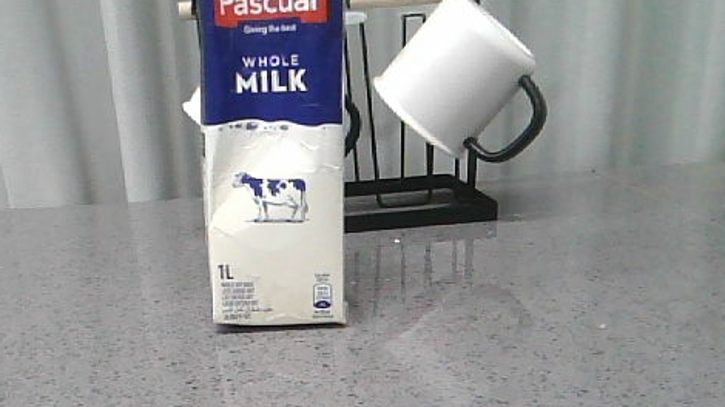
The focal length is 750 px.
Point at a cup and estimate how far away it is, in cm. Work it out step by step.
Location: (463, 67)
Edges: (412, 38), (532, 140)
Size in the image = √((532 - 412)² + (140 - 38)²) = 157 px
Actual size ≈ 11.5 cm
Depth = focal length × actual size / size in the image = 750 × 11.5 / 157 = 54.9 cm
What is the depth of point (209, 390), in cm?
36.0
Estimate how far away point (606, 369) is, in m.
0.35
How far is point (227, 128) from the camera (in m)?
0.38
